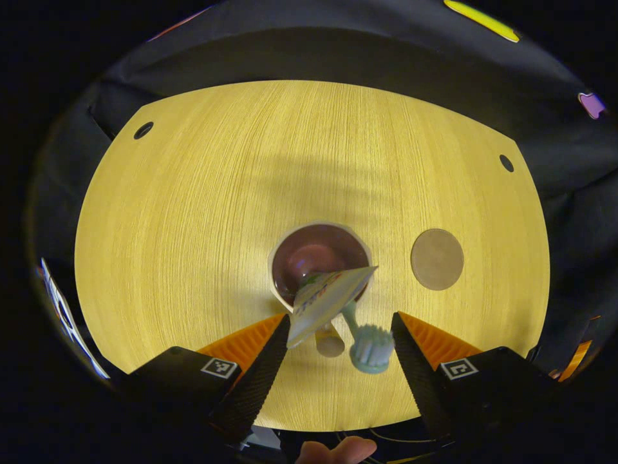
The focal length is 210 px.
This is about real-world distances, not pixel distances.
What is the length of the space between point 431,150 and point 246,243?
388 mm

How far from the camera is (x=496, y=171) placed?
1.060ft

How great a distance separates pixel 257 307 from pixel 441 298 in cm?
29.0

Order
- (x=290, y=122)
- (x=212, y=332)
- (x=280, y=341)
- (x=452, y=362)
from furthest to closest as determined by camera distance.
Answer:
(x=290, y=122), (x=212, y=332), (x=280, y=341), (x=452, y=362)

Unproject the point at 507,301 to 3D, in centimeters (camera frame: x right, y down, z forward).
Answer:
(41.3, 17.2, 25.8)

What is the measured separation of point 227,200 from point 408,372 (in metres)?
0.323

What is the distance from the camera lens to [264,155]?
0.319m

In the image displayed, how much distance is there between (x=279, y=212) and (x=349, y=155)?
15.7cm

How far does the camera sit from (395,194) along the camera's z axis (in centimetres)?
30.6

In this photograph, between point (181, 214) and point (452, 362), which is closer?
point (452, 362)

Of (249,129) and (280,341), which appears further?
(249,129)

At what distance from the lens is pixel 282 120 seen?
334 millimetres

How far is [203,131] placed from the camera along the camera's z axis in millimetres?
334

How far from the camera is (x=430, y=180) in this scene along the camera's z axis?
0.313 m

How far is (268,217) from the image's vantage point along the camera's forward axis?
0.977 feet

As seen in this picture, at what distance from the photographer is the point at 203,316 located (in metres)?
0.266

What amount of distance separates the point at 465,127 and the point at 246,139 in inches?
20.00

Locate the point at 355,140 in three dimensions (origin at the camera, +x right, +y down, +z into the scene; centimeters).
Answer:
(7.6, -18.5, 32.7)

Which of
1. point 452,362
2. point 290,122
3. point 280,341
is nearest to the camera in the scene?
point 452,362

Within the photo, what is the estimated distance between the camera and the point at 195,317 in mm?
264

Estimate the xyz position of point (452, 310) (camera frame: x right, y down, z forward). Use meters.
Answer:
(0.236, 0.153, 0.263)

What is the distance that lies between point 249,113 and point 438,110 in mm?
434

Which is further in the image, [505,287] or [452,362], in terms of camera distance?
[505,287]
